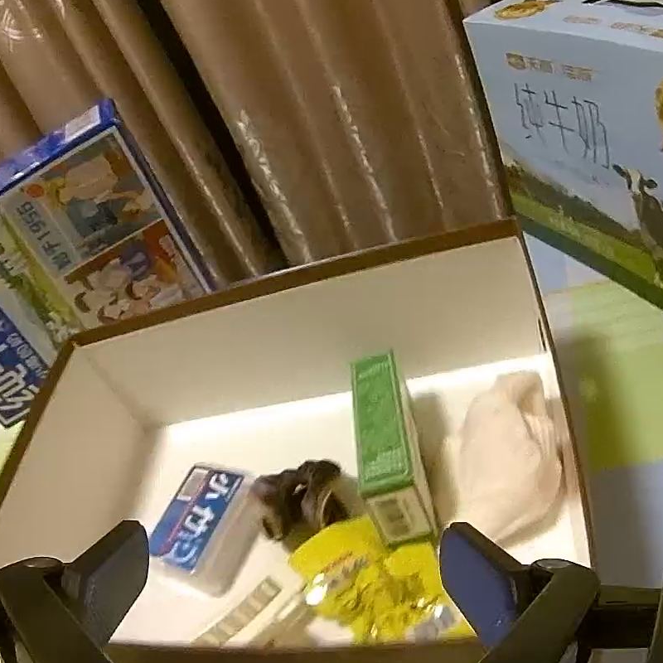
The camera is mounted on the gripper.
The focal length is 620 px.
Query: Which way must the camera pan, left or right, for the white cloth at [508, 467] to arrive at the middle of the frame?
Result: right
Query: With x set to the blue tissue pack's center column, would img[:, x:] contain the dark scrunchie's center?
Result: yes
